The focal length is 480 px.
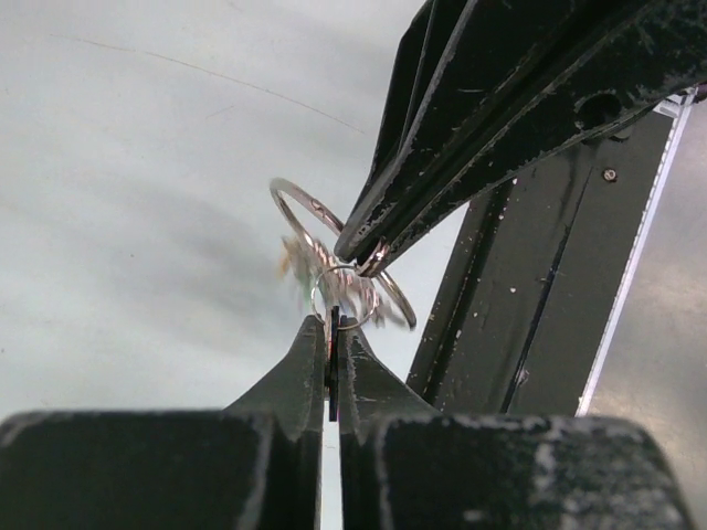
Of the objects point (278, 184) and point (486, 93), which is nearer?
point (486, 93)

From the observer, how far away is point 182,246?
0.36m

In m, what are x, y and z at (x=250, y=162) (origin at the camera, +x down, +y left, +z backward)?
(-0.080, 0.082, -0.372)

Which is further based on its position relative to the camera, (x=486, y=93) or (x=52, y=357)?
(x=52, y=357)

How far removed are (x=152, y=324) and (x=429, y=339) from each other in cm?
21.8

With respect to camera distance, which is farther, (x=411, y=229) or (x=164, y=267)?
(x=164, y=267)

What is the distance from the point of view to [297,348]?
11.1cm

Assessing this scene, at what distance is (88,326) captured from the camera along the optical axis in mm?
353

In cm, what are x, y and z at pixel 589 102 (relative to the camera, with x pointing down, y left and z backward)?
(-3.4, -4.9, -9.9)

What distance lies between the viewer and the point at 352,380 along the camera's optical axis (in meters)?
0.09

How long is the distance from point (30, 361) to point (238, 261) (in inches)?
6.76

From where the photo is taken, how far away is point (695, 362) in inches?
16.45

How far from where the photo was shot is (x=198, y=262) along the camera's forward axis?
1.198 ft

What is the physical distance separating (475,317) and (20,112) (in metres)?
0.39

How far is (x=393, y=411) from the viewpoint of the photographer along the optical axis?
7.6cm

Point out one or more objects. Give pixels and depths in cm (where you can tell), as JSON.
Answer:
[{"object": "large silver keyring", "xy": [309, 216]}, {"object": "small silver ring", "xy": [344, 296]}, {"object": "thin dark key", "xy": [334, 359], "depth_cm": 10.6}]

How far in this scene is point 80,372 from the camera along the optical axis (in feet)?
1.15

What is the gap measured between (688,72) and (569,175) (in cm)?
34.1
